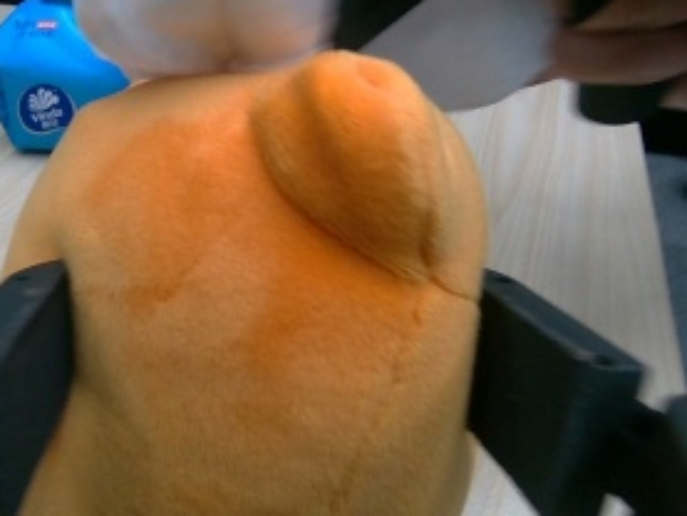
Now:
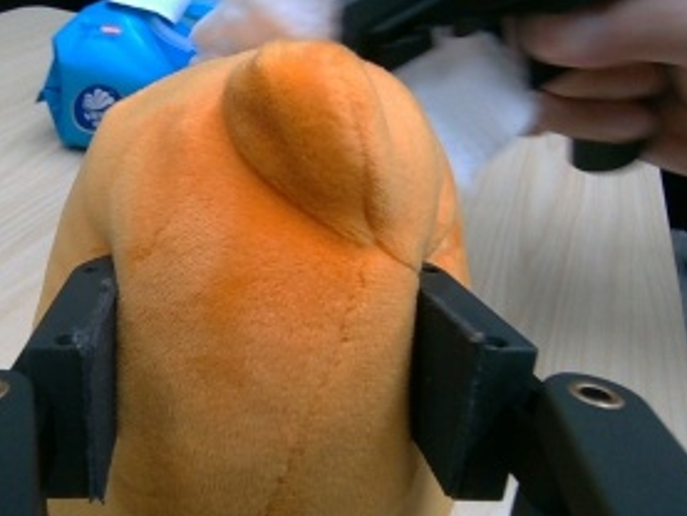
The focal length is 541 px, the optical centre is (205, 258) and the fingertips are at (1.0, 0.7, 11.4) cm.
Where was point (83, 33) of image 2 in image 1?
[18, 32]
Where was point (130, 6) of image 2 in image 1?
out of view
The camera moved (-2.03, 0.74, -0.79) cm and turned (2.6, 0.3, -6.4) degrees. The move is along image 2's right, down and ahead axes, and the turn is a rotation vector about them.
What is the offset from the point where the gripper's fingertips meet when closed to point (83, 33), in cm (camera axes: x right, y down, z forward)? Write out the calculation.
Match in image 1: (18, 32)
Lens distortion: small
With the camera's turn undone = (18, 32) rotated by (-2.6, -0.3, 6.4) degrees = (43, 41)
Parallax in x = 43 - 83 = -40 px
Pixels from centre = 43 - 205 = -162 px
Depth = (focal length · move right - pixels from centre · move ahead) / parallax = (541 · (-2.03) - (-162) · (-0.79)) / (-40) = (-1098.23 - 127.98) / (-40) = -1226.21 / (-40) = 30.7 cm
Right of the camera = (x - centre x) · depth / focal length = (83 - 205) · 30.7 / 541 = -6.9 cm
Down from the camera = (y - centre y) · depth / focal length = (33 - 258) · 30.7 / 541 = -12.8 cm
From the fingertips = (right, down, depth) - fingertips = (-6.9, -12.8, 30.7) - (1.0, 0.7, 11.4) = (-7.9, -13.5, 19.3) cm
Between the fingers? no
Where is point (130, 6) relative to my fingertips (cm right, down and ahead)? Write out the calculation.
Match in image 1: out of view, so can't triangulate
Estimated depth ≈ 31.8 cm
Right of the camera ≈ -4.5 cm
Down from the camera ≈ -15.0 cm
From the fingertips = (right, down, depth) - fingertips = (-4.5, -15.0, 31.8) - (1.0, 0.7, 11.4) = (-5.5, -15.7, 20.4) cm
Between the fingers? no
